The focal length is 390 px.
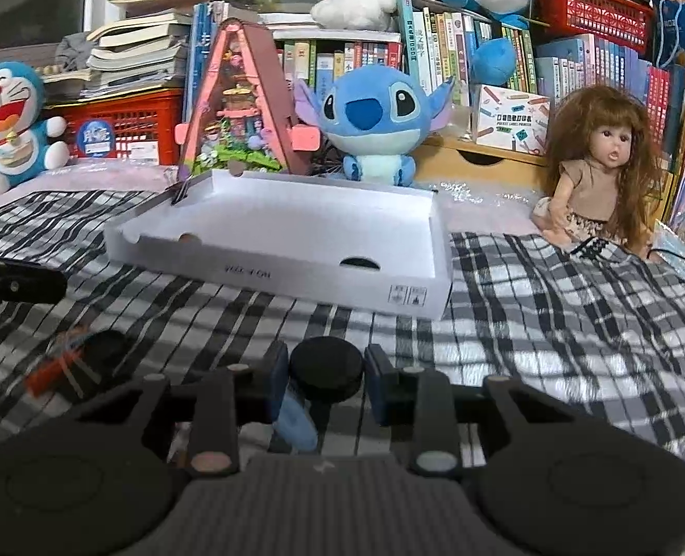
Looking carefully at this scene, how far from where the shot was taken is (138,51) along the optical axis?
1.634ft

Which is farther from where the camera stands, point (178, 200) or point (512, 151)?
point (512, 151)

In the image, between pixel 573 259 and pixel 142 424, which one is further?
pixel 573 259

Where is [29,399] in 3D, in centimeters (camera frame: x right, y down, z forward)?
(-18.5, 7.7, 16.7)

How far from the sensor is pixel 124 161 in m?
0.59

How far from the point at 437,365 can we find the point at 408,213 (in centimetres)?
26.0

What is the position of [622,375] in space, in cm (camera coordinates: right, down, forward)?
(20.4, 7.3, 22.0)

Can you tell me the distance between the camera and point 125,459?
0.05 m

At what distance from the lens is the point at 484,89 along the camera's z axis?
1.659 feet

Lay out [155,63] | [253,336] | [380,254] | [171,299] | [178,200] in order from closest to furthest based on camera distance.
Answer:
[253,336]
[171,299]
[380,254]
[178,200]
[155,63]

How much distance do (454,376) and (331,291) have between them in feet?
0.35

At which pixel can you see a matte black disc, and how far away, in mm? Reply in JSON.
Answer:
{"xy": [326, 369], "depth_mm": 144}

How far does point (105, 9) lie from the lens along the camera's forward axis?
2.168ft

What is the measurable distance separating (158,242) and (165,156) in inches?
14.91

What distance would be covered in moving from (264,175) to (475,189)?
0.31 meters

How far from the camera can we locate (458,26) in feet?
1.68

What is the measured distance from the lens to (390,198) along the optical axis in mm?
465

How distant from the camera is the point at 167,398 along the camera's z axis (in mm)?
80
